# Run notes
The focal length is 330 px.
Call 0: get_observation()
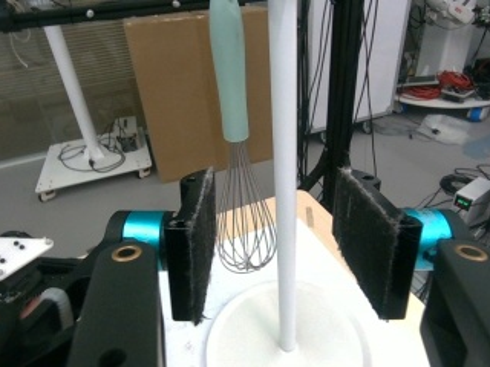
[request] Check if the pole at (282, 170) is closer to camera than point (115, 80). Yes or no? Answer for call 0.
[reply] yes
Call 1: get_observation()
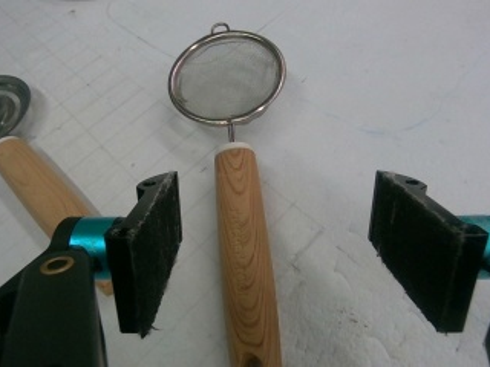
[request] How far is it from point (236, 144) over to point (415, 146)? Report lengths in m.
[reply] 0.1 m
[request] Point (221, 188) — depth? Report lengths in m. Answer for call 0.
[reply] 1.9 m
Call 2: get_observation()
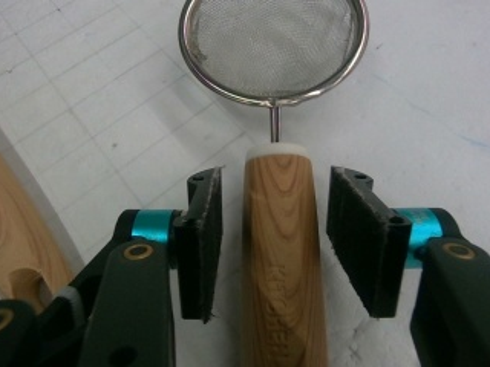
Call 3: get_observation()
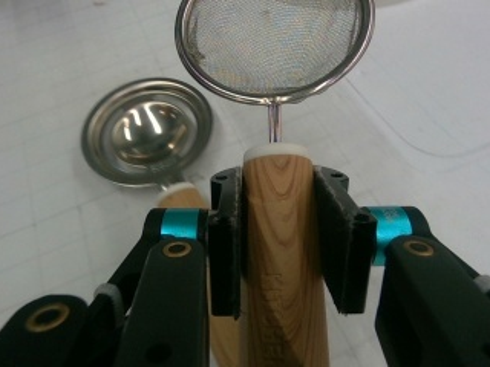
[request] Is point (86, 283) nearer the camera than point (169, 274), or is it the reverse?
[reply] point (169, 274)
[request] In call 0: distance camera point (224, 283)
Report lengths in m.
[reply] 0.5 m
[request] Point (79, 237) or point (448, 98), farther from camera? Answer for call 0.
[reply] point (448, 98)
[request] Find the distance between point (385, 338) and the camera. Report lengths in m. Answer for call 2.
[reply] 0.1 m
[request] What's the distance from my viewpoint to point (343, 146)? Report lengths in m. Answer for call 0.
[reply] 1.4 m
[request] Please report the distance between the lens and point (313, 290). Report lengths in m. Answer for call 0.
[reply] 0.5 m
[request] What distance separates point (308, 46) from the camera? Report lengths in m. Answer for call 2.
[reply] 0.1 m
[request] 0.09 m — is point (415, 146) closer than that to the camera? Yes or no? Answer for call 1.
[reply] no
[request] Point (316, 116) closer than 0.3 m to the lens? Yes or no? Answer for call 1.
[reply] yes
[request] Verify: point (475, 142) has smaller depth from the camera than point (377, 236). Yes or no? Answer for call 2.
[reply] no
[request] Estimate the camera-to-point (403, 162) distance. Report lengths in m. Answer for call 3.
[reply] 0.2 m
